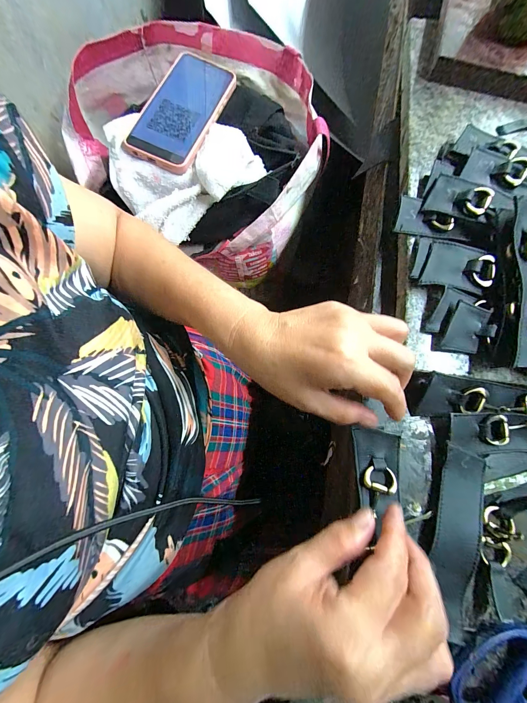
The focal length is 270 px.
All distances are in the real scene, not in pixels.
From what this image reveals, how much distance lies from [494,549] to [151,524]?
0.885 feet

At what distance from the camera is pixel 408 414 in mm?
227

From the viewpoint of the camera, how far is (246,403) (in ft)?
1.17

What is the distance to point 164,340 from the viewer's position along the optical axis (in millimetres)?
295

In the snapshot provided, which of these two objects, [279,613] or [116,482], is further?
[116,482]

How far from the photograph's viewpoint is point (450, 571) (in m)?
0.20

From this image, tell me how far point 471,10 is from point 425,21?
1.69 inches

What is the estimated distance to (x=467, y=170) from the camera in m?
0.24

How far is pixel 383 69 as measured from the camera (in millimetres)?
408

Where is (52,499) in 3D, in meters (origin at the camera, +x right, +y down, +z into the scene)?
(-0.129, 0.090, 0.163)

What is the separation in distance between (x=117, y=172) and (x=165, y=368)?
25.2cm

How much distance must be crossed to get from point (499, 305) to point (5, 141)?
35.6cm

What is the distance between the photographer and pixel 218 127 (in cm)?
33.7

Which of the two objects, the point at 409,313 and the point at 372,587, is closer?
the point at 372,587

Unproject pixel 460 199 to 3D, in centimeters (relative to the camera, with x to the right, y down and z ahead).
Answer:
(17.2, -13.2, 23.3)

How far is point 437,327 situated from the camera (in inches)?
8.65

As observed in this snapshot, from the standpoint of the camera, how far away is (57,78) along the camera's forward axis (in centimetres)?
41.9

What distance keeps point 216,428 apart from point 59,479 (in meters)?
0.15

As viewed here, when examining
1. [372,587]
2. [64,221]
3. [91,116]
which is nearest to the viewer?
[372,587]

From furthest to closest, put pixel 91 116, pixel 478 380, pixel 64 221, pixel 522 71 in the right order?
pixel 91 116 → pixel 522 71 → pixel 478 380 → pixel 64 221

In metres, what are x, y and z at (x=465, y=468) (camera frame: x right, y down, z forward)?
(0.160, 0.092, 0.212)

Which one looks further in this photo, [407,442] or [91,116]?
[91,116]

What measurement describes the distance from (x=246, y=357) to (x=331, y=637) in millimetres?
157
